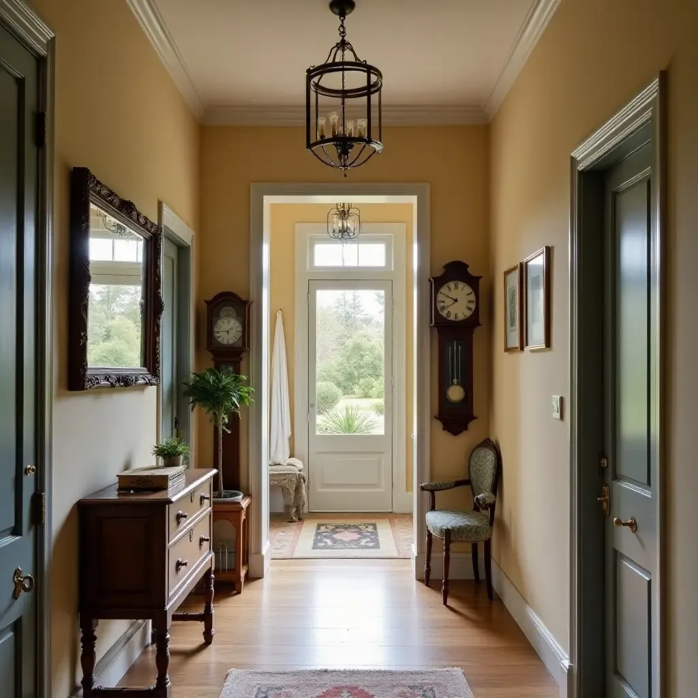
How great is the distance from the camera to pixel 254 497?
444cm

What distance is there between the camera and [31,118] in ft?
6.72

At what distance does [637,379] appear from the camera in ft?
7.65

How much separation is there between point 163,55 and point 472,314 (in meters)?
2.46

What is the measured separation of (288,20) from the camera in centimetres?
330

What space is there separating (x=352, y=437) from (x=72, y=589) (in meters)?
4.03

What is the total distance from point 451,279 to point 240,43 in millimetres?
1953

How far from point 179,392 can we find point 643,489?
9.44 ft

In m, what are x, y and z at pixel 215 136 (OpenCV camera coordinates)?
(-0.93, -1.48, 4.51)

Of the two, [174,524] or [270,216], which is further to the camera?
[270,216]

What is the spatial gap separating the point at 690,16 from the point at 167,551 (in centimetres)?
253

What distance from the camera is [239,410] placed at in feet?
14.5

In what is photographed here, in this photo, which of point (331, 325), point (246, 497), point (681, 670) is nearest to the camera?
point (681, 670)

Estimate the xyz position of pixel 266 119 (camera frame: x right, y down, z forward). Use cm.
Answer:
(-57, -159, 447)

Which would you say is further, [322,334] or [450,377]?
[322,334]

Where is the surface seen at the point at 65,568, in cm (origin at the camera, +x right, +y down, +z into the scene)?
(-105, 81, 239)

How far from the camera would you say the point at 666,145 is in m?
1.93

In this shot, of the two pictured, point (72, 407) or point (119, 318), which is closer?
point (72, 407)

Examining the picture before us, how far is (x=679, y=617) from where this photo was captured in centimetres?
187

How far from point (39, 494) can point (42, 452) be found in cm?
13

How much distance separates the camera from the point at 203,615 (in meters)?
3.39

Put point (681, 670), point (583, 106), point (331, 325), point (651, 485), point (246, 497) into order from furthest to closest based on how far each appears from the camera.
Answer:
point (331, 325) → point (246, 497) → point (583, 106) → point (651, 485) → point (681, 670)

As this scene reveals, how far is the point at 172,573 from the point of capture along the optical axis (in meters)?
2.65
